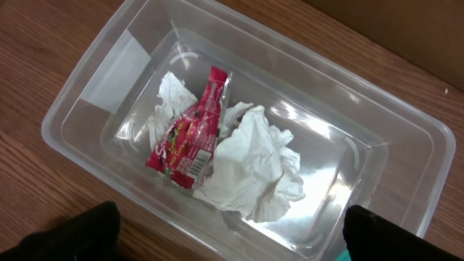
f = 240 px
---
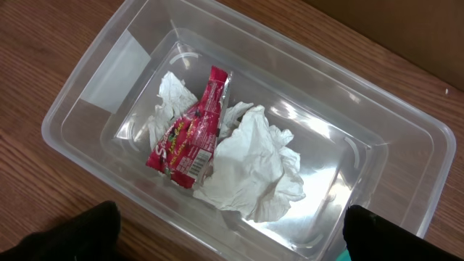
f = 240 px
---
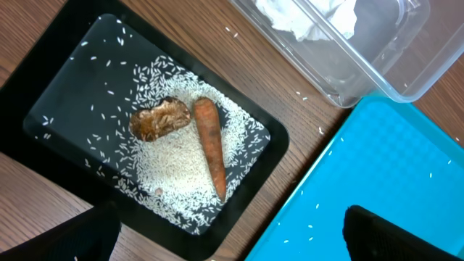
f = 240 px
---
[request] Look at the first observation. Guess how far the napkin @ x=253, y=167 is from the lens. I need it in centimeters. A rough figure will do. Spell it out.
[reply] twenty-seven centimetres
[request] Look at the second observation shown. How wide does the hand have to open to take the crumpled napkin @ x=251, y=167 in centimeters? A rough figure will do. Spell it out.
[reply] eleven centimetres
